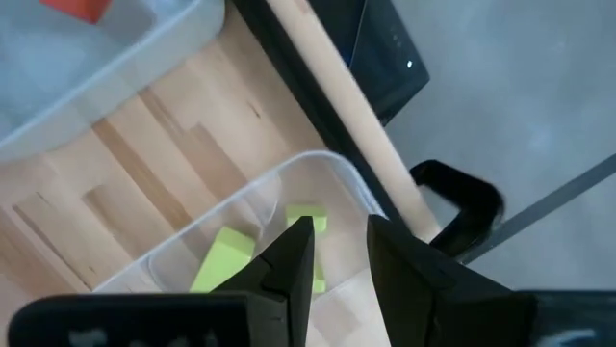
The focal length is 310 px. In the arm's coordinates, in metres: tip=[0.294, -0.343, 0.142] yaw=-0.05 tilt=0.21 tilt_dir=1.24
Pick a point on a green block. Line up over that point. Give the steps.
Green block: pixel (229, 254)
Going straight down, the gripper lands at: (317, 168)
Gap right in the image ≈ -0.066 m
Gap up in the image ≈ -0.059 m
Image right, in the arm's axes = (cos(yaw), sin(yaw)) = (cos(-0.05), sin(-0.05)) = (0.999, -0.050)
Image up, in the arm's axes = (-sin(yaw), cos(yaw)) = (0.050, 0.999)
Move = gap right · image right + gap up · image up = -0.066 · (0.999, -0.050) + (-0.059) · (0.050, 0.999) = (-0.069, -0.056) m
New position = tip + move = (0.294, -0.343) + (-0.069, -0.056) = (0.225, -0.399) m
Distance to move = √((-0.069)² + (-0.056)²) = 0.089 m
Lined up before the move (within 0.02 m)? 0.089 ≥ 0.02, so no
